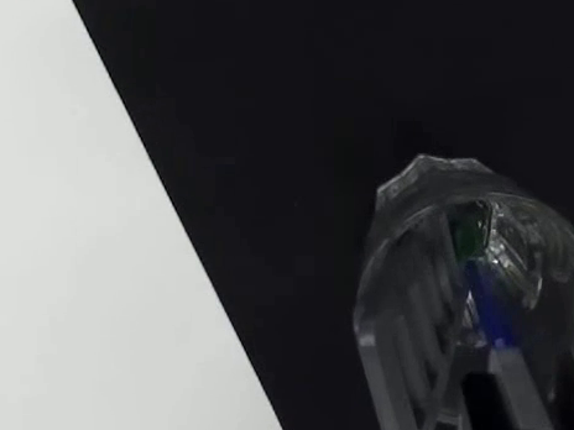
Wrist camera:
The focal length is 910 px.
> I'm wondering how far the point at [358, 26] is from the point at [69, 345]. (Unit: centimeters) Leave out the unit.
19.8
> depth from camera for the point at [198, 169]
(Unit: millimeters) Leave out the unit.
405
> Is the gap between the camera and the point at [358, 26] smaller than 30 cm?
no
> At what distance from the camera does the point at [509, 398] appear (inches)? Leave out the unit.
5.7
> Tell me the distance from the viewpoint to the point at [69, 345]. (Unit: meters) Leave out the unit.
0.433
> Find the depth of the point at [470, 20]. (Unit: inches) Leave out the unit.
15.0
